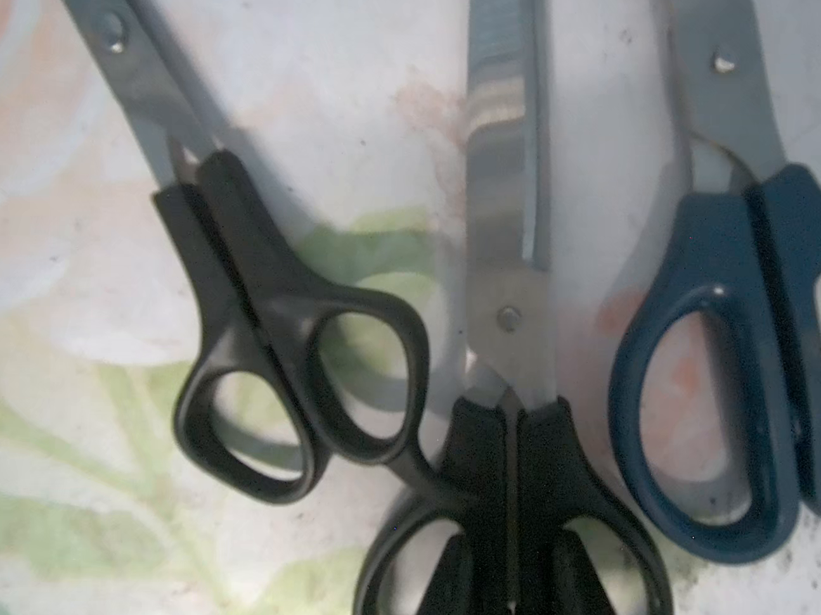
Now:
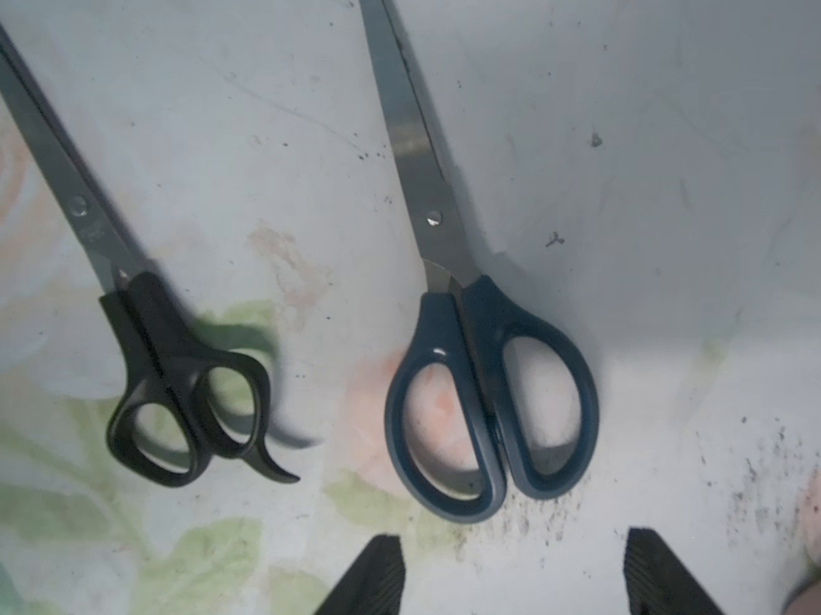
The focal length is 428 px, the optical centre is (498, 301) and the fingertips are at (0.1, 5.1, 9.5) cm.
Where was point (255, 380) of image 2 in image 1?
[409, 336]
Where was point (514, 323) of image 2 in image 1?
out of view
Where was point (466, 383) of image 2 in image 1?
[766, 345]
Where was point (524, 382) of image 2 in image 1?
out of view
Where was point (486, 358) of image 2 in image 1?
[797, 304]
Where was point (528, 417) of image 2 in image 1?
out of view
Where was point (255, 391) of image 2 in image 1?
[410, 354]
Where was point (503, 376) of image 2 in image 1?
[817, 334]
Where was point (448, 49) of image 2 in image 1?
out of view
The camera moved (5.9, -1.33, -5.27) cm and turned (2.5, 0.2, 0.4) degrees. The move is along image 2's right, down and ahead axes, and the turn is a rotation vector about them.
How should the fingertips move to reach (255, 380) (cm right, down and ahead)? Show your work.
In image 1: (409, 336)
Lens distortion: small
With the camera's turn undone = (409, 336) rotated by (-2.5, -0.2, -0.4) degrees = (407, 356)
Disparity in x = 407 - 255 = 152 px
Pixels from centre = 407 - 498 = -91 px
Depth = (focal length · move right - pixels from centre · move ahead) / disparity = (428 · 5.9 - (-91) · (-5.27)) / 152 = (2525.2 - 479.57) / 152 = 2045.63 / 152 = 13.5 cm
Right of the camera ≈ -7.7 cm
Down from the camera ≈ 2.3 cm
From the fingertips = (right, down, depth) - fingertips = (-7.7, 2.3, 13.5) - (0.1, 5.1, 9.5) = (-7.8, -2.8, 4.0) cm
Would closing now pinch that exact spot? no
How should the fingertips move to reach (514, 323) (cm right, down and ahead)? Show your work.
In image 1: out of view, so can't triangulate
Depth by eye ≈ 13.6 cm
Right of the camera = (x - centre x) · depth / focal length = (514 - 498) · 13.6 / 428 = 0.5 cm
Down from the camera = (y - centre y) · depth / focal length = (323 - 301) · 13.6 / 428 = 0.7 cm
From the fingertips = (right, down, depth) - fingertips = (0.5, 0.7, 13.6) - (0.1, 5.1, 9.5) = (0.4, -4.4, 4.1) cm
Would closing now pinch that exact spot? no
